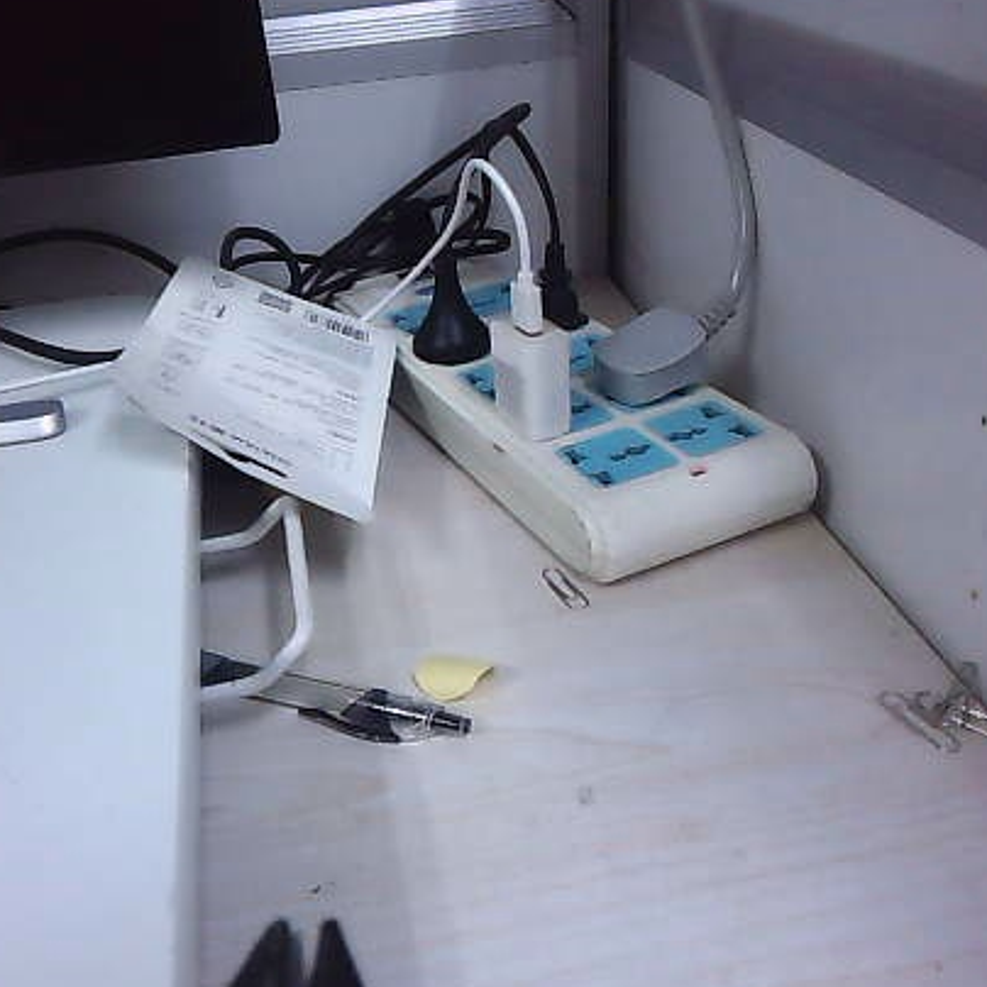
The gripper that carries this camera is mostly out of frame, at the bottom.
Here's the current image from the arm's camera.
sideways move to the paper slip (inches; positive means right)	-2
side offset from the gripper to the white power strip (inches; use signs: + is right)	+3
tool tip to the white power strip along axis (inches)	13
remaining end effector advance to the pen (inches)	9
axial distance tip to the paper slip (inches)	13
